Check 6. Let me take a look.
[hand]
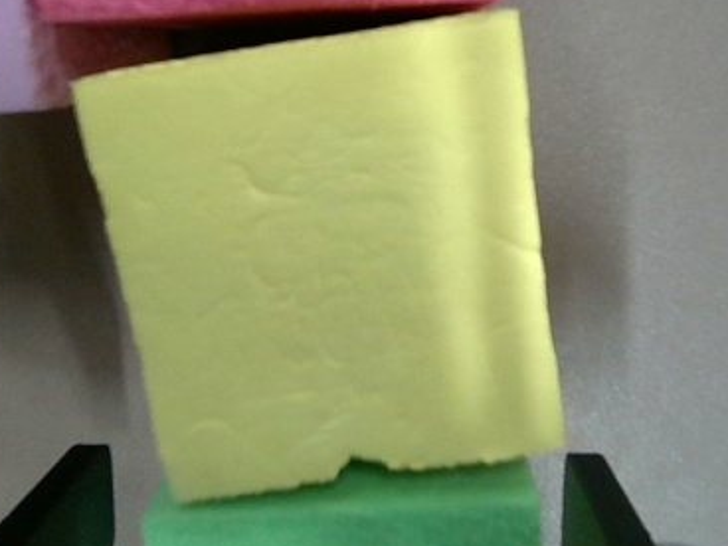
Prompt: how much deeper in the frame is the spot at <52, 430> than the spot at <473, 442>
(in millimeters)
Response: The gap is 70 mm.

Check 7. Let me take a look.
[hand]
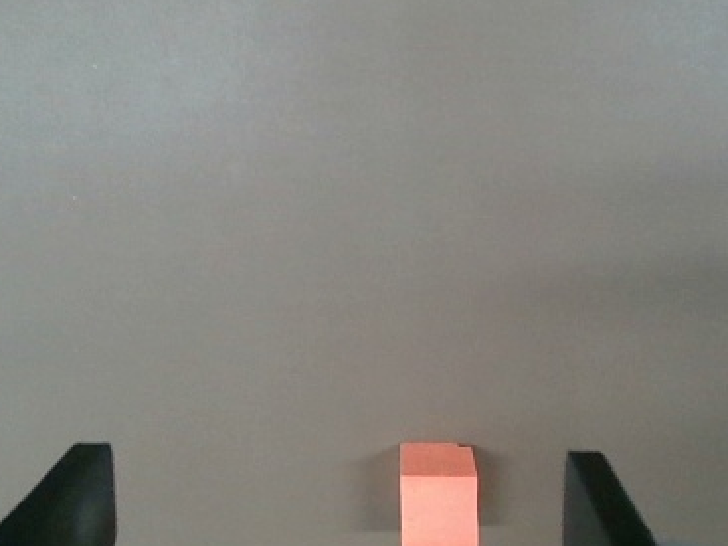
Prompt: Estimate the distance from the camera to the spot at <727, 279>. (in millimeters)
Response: About 621 mm.

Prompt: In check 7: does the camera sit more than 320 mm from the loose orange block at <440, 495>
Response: yes

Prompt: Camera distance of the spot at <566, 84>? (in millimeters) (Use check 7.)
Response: Somewhere near 594 mm.

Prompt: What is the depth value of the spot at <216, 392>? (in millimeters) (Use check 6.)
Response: Roughly 111 mm.

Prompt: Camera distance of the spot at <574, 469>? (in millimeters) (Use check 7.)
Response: 144 mm or so.

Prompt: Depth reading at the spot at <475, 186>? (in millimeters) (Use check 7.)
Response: The camera is 613 mm from the spot at <475, 186>.

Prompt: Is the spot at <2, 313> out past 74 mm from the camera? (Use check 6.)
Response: yes

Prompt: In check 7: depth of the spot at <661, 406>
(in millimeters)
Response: 646 mm from the camera.

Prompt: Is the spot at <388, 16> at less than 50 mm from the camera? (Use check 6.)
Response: no

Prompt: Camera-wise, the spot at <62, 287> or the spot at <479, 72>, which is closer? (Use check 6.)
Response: The spot at <479, 72> is closer to the camera.

